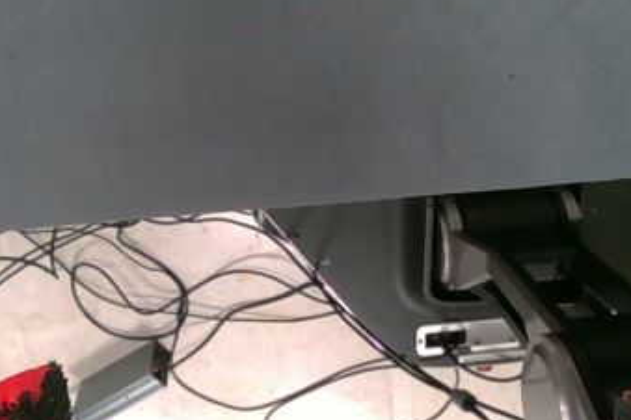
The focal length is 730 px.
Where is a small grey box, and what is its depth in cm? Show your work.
Location: (136, 376)
Opposite edges: (110, 364), (131, 404)
Size in the image = sqrt((131 - 110)^2 + (404 - 364)^2) = 45 px
Real size ≈ 9.3 cm
Distance from the camera = focal length * real size / size in the image = 730 * 9.3 / 45 = 150.9 cm
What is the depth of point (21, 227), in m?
0.258
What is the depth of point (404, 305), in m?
1.008
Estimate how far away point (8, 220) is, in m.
0.256
